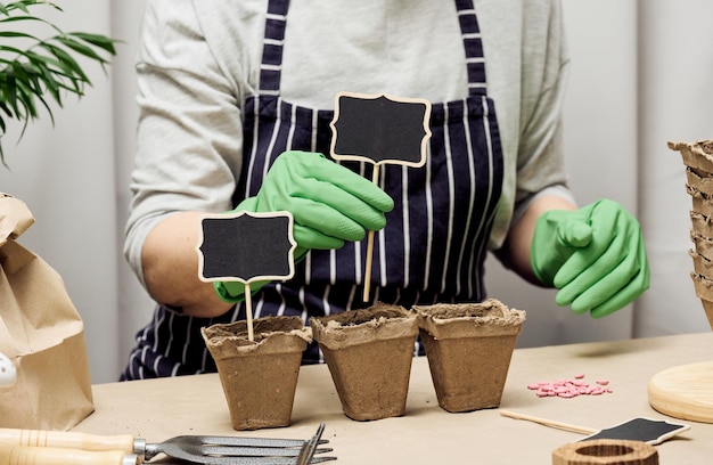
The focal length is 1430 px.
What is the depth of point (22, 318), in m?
1.123
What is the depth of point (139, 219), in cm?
141.1
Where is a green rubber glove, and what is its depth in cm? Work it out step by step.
Pixel: (316, 205)
Opposite edges: (215, 285), (373, 182)
Size in the image = √((373 − 215)² + (285 − 182)²) = 189 px
Actual size ≈ 15.4 cm
Distance = focal length × actual size / size in the image = 1430 × 15.4 / 189 = 116.5 cm
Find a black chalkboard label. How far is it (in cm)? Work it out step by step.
Pixel: (640, 431)
Opposite edges: (581, 439), (689, 427)
Size in the image = √((689 − 581)² + (439 − 427)²) = 109 px
Actual size ≈ 8.1 cm
Distance = focal length × actual size / size in the image = 1430 × 8.1 / 109 = 106.3 cm
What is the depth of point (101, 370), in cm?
171.4
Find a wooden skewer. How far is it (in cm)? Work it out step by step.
Pixel: (370, 245)
Opposite edges: (366, 301), (376, 164)
Size in the image = √((376 − 366)² + (301 − 164)²) = 137 px
Actual size ≈ 11.2 cm
Distance = focal length × actual size / size in the image = 1430 × 11.2 / 137 = 116.9 cm
